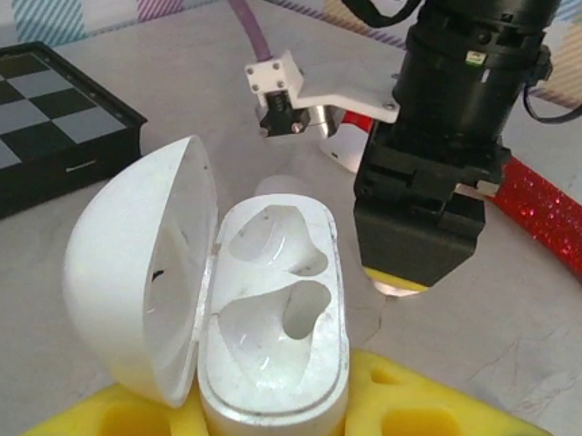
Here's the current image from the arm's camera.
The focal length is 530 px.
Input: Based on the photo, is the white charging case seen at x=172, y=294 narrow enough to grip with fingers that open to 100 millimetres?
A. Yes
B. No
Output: A
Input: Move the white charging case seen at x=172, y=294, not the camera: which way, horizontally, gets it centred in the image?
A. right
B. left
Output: A
